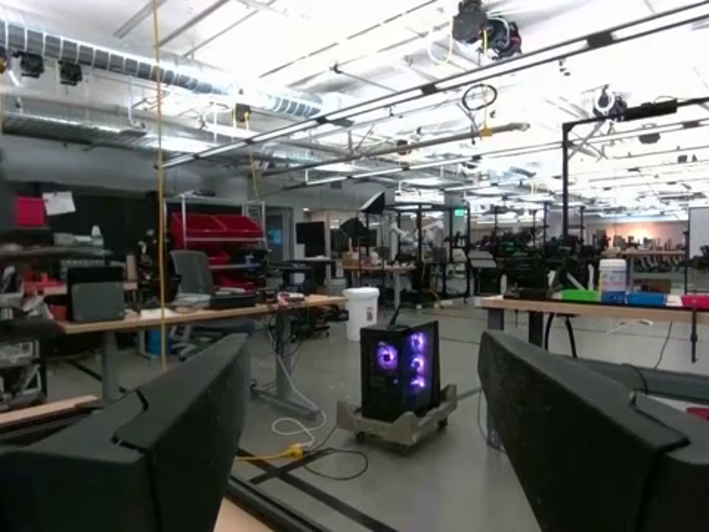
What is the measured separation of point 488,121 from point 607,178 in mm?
1188

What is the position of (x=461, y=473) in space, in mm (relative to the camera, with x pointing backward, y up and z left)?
(-2110, -902, -461)

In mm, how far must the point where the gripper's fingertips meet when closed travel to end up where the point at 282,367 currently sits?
2957

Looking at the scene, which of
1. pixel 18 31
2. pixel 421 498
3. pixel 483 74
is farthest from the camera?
pixel 483 74

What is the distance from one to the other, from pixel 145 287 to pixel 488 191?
3517 millimetres

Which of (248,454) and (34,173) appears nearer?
(248,454)

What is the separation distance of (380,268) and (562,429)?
185.86 inches

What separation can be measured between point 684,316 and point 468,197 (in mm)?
3612

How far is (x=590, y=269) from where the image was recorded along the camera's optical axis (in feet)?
7.010

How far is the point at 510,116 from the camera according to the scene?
477.0 cm

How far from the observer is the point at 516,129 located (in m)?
4.817

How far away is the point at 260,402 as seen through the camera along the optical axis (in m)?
3.010

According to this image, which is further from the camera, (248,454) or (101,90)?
(101,90)

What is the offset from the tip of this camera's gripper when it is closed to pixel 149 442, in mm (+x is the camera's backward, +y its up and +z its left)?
(52, -3, 27)

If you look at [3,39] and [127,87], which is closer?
[3,39]

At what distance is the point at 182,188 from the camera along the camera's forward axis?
472.7 centimetres

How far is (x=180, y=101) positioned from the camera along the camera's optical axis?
4311mm

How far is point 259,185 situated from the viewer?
4864mm

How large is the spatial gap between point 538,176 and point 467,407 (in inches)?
116.62

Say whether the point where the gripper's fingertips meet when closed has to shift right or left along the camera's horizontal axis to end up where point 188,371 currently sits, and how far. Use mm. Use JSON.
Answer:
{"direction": "left", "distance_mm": 30}

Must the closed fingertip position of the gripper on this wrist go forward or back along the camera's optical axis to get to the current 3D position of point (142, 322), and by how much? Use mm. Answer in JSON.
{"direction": "forward", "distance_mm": 1884}

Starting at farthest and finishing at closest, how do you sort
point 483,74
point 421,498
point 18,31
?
point 483,74
point 18,31
point 421,498

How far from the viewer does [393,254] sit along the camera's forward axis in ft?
16.074

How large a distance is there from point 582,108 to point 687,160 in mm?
994

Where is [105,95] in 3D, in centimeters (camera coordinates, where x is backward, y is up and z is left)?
(-392.9, 146.4, 213.5)

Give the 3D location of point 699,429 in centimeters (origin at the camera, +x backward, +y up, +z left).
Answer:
(-6.5, -2.1, -4.5)

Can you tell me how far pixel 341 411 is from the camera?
8.381ft
